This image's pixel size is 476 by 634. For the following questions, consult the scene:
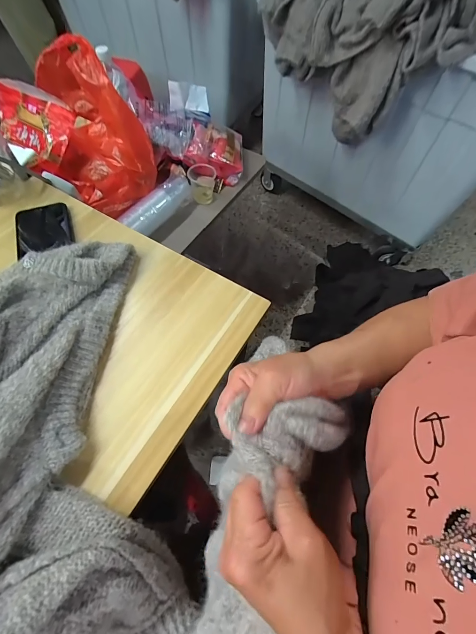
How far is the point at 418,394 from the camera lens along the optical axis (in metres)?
0.229

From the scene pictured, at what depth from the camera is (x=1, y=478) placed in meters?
0.279

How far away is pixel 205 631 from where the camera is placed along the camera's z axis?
0.907 feet

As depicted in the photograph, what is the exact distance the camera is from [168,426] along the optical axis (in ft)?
1.166

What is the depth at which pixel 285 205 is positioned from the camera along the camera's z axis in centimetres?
149.5

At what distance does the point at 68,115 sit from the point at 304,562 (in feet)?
2.487

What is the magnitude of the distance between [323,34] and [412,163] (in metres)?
0.481

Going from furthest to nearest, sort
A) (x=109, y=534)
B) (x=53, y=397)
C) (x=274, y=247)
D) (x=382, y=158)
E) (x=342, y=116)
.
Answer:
(x=274, y=247), (x=382, y=158), (x=342, y=116), (x=53, y=397), (x=109, y=534)

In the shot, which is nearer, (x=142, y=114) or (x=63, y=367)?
(x=63, y=367)

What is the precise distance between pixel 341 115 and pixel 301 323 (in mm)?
689

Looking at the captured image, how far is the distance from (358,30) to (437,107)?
0.923 ft

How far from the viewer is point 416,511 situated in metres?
0.193

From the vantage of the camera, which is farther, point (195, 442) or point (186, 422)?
point (195, 442)

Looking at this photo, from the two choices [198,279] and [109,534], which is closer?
[109,534]

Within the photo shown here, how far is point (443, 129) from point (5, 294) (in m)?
1.108

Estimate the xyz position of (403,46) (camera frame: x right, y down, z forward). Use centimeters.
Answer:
(38.3, -62.5, 70.3)

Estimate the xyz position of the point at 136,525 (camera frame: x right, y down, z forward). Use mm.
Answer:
(-101, 207, 302)

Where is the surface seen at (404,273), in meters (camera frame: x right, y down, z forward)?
(0.566, -0.149, 1.038)

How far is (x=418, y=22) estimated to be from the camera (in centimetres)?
68.4

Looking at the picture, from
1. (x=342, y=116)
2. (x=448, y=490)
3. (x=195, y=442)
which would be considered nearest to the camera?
(x=448, y=490)

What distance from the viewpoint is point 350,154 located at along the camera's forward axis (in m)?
1.034

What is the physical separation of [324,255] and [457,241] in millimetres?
655

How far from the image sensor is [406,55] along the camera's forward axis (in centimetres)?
71.4
